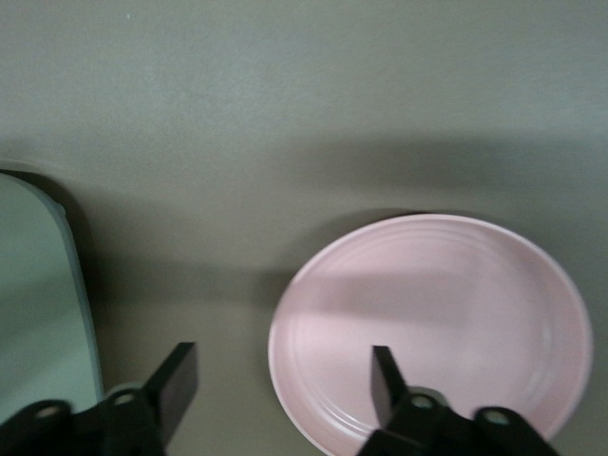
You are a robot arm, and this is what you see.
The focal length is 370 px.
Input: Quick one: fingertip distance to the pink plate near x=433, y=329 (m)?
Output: It measures 0.132 m.
